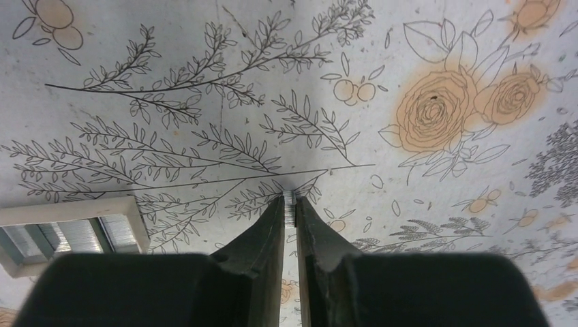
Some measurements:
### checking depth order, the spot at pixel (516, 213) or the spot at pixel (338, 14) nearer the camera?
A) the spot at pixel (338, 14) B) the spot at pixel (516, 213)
A

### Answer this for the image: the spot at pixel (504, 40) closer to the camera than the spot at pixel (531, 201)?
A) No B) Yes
B

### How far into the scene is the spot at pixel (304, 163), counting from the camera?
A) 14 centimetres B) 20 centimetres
A

